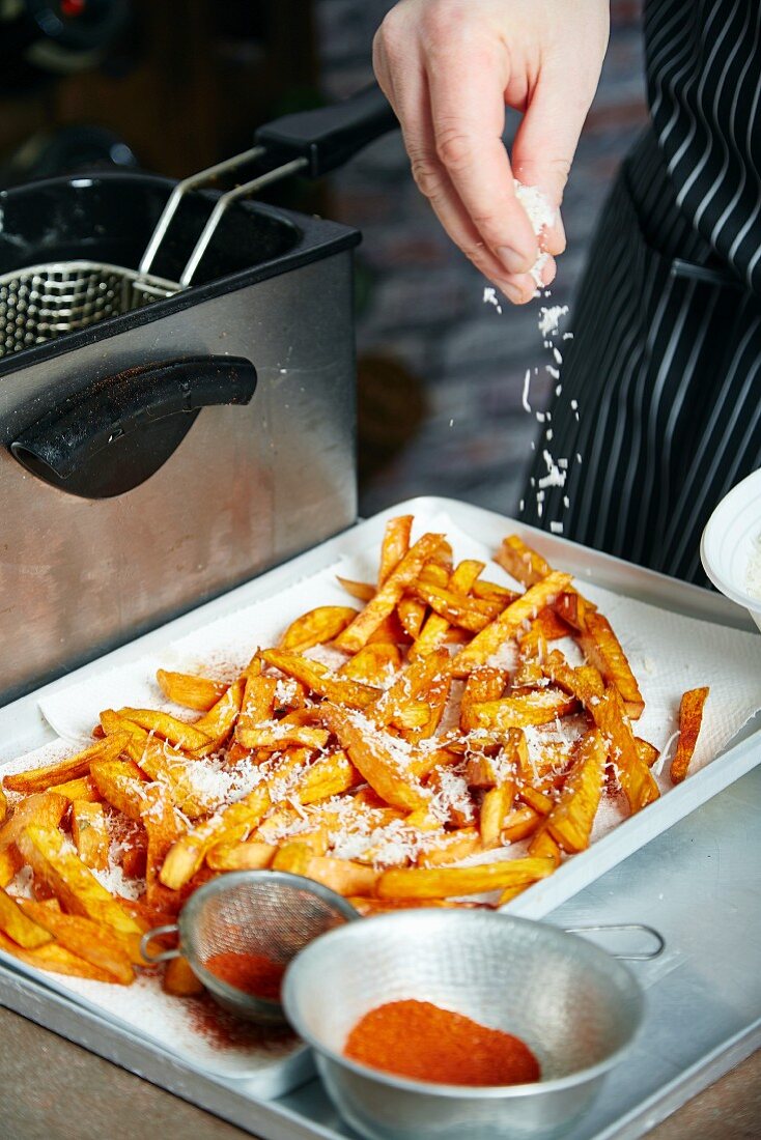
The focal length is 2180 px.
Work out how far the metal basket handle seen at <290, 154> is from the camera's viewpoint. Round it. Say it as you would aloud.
One hundred one centimetres
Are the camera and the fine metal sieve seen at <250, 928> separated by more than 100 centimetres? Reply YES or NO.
NO
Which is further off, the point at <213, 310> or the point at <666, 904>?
The point at <213, 310>
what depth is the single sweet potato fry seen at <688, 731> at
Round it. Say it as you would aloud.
Eighty-four centimetres
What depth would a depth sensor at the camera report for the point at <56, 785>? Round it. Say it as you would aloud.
Eighty-two centimetres
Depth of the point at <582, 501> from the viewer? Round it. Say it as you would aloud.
One hundred eleven centimetres
